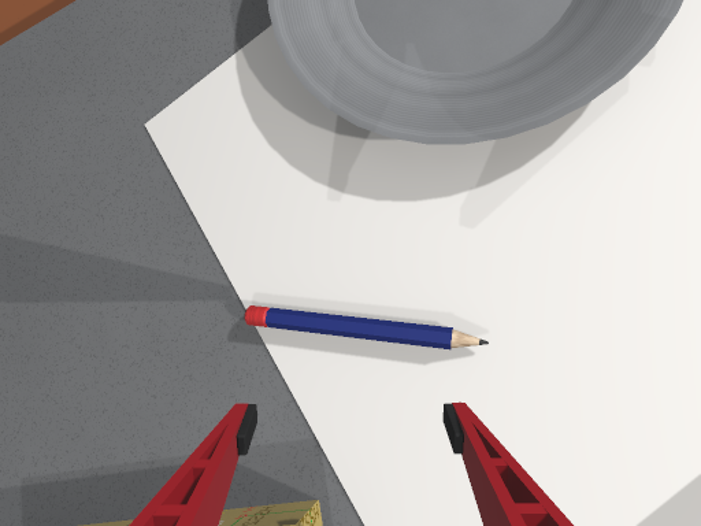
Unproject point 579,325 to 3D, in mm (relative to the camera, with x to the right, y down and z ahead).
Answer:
(94, 26, 193)

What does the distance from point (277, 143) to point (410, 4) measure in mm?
93

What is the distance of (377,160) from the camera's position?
0.226m

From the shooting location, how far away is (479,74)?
21.4 cm

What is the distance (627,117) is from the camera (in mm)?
201

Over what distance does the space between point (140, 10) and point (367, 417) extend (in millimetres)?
261

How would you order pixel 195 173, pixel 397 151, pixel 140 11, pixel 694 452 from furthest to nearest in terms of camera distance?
pixel 140 11
pixel 195 173
pixel 397 151
pixel 694 452

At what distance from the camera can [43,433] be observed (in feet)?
0.822

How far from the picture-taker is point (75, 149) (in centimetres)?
27.3

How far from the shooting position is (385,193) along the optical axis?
0.222 m

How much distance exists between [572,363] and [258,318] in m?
0.137

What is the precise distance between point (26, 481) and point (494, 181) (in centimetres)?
28.2

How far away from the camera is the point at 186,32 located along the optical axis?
266 millimetres

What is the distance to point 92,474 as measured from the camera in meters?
0.240

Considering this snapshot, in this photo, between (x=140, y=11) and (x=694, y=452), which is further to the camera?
(x=140, y=11)

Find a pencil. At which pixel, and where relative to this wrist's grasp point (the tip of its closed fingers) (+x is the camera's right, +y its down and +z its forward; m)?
(360, 328), offset (0.005, -0.014, 0.072)

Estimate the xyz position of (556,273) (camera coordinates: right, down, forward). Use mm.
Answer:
(87, 4, 199)

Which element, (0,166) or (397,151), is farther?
(0,166)
